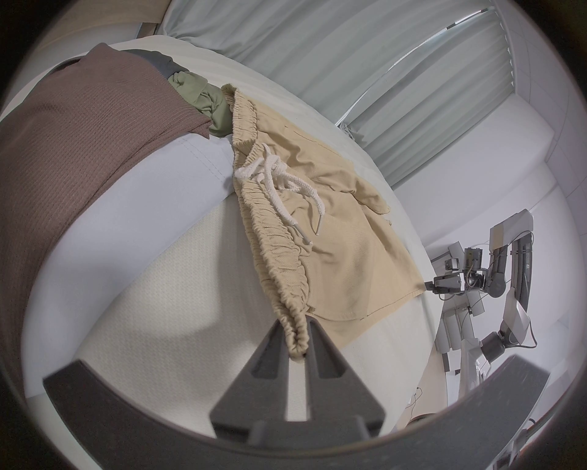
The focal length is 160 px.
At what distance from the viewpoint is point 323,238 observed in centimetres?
16.4

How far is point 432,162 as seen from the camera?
149.7cm

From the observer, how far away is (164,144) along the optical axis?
8.6 cm

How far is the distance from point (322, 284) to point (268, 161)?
4.84 inches

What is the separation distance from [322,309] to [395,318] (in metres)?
0.19

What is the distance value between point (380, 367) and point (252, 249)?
0.703 feet

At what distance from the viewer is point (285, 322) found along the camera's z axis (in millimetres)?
75

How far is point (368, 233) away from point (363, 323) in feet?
0.51

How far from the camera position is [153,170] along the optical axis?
0.261ft

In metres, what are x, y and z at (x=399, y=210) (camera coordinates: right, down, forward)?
(0.632, -0.143, 0.829)

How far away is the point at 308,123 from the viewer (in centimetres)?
49.4

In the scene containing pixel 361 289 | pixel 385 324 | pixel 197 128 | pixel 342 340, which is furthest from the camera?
pixel 385 324

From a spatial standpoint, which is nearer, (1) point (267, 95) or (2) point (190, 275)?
(2) point (190, 275)

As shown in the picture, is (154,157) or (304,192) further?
(304,192)

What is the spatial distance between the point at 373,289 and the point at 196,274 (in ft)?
0.69

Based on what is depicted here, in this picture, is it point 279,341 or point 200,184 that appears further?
point 200,184

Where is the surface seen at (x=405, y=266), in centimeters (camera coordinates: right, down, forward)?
(25.2, 6.9, 30.7)

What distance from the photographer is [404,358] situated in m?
0.18

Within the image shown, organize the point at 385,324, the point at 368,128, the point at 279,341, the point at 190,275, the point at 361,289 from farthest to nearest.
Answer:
the point at 368,128, the point at 385,324, the point at 361,289, the point at 190,275, the point at 279,341

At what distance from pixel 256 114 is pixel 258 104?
3.3cm

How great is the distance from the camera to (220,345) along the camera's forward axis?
81mm

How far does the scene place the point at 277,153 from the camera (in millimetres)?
172

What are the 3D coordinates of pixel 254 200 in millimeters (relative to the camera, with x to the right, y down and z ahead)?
(-30, -27, 120)
